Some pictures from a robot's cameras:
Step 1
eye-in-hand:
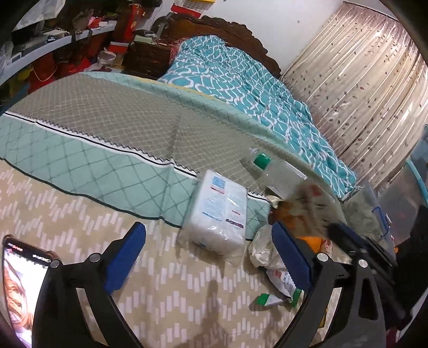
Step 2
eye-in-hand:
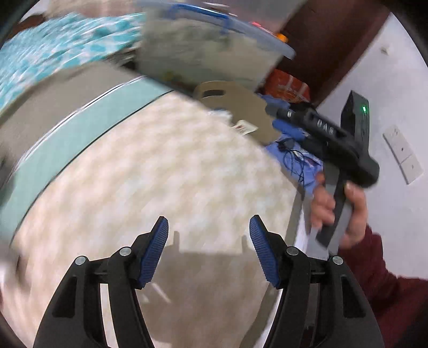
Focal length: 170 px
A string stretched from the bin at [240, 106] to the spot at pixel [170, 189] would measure 36.7 centimetres.
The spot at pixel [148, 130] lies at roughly 20.4 centimetres from the camera.
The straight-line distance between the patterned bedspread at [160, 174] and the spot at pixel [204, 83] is 27.2 centimetres.
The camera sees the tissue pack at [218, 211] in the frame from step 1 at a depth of 16.9 centimetres.
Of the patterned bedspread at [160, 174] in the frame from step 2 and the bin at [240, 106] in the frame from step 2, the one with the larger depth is the bin.
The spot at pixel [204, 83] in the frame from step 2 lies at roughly 33.6 centimetres from the camera.
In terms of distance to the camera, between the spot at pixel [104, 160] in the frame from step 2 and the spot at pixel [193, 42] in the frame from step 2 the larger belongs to the spot at pixel [193, 42] in the frame from step 2.
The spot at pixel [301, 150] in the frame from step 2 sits 64.1 centimetres from the camera.
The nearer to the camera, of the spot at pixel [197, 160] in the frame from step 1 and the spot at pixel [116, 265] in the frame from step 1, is the spot at pixel [116, 265] in the frame from step 1.
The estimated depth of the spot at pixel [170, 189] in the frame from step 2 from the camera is 17.3 centimetres.
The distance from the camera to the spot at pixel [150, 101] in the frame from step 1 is 32.5 centimetres.
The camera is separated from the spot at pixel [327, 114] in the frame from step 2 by 81.7 centimetres.
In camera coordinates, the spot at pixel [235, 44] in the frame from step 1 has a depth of 151.9 centimetres.
